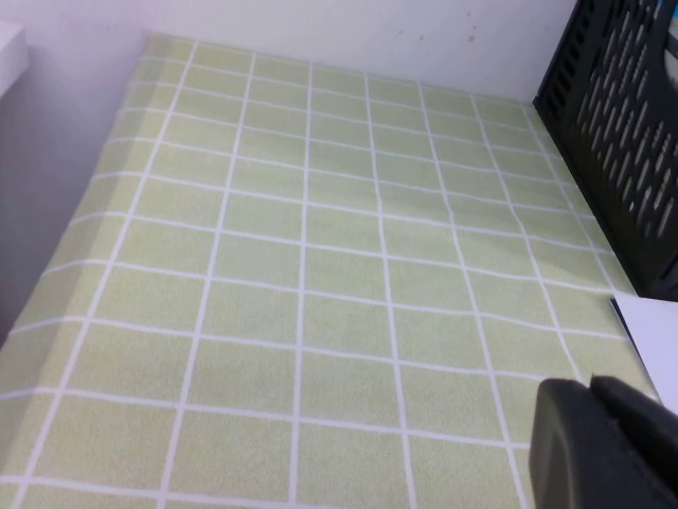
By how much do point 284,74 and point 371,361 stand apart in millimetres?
308

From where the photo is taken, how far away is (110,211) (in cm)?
35.5

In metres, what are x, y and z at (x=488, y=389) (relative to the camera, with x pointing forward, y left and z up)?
(0.314, -0.072, -0.062)

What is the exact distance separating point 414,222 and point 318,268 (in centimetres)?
8.7

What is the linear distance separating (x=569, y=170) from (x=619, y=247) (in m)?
0.103

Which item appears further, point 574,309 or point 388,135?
point 388,135

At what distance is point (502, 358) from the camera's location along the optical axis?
33.3 centimetres

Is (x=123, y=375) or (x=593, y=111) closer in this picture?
(x=123, y=375)

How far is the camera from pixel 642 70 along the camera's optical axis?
0.440m

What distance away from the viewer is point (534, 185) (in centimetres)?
48.2

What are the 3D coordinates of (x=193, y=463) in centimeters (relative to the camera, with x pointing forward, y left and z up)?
(25.1, 5.7, -7.8)

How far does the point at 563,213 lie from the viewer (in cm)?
45.8

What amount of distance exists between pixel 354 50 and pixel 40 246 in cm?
38.5

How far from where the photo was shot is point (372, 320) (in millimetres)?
333

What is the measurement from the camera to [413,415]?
29.2 cm

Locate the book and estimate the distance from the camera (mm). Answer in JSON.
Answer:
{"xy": [655, 340], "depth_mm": 369}

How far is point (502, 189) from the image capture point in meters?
0.468

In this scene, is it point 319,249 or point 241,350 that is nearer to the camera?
point 241,350
